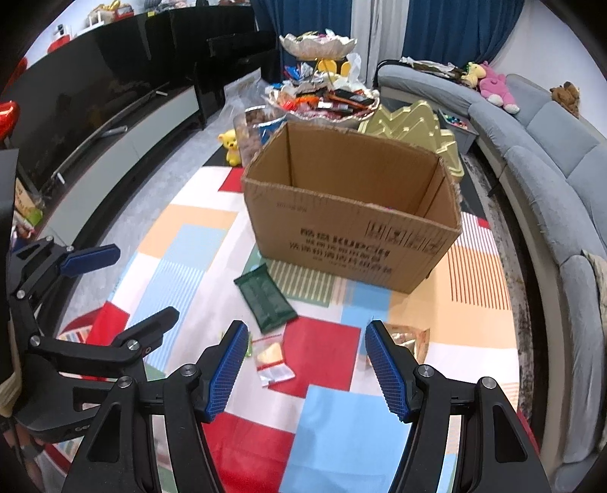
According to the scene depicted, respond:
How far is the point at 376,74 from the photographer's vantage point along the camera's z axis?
148.0 centimetres

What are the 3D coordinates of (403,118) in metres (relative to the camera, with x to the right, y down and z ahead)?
(0.165, -0.244, 0.322)

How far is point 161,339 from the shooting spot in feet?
0.383

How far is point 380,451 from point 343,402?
8.5 centimetres

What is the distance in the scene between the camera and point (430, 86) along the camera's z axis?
3.911ft

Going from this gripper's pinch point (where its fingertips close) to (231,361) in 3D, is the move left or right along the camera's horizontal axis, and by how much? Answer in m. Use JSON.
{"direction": "left", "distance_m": 0.034}

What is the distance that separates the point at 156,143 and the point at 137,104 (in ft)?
1.417

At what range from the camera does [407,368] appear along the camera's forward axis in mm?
79

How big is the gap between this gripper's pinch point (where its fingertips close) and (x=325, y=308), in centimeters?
18.6

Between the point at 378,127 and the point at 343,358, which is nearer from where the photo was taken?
the point at 343,358

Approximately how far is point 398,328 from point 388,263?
83mm

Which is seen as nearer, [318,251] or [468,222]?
[318,251]

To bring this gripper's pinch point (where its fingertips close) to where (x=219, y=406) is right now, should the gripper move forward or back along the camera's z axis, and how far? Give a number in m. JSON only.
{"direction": "back", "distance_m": 0.057}

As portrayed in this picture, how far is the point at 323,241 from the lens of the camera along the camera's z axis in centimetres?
27.1

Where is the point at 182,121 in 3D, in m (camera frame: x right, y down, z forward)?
(-0.857, -0.960, 1.235)

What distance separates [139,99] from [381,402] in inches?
76.37

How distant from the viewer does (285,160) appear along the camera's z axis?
336 millimetres

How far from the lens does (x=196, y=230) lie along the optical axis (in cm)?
38.9

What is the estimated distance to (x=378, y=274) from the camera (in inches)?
11.62

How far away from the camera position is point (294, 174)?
37.7cm

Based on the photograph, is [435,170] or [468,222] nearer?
[435,170]

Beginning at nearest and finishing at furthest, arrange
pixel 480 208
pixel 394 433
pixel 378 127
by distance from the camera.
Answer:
pixel 394 433 < pixel 378 127 < pixel 480 208

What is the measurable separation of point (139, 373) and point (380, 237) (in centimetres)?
23.3

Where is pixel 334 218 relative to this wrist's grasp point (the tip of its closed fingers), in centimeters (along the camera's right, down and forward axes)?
(2.7, -7.9, 10.2)

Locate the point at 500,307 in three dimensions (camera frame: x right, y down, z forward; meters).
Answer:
(0.338, 0.081, 0.298)

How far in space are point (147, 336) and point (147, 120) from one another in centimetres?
145.4

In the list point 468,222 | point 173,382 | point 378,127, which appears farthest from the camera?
point 468,222
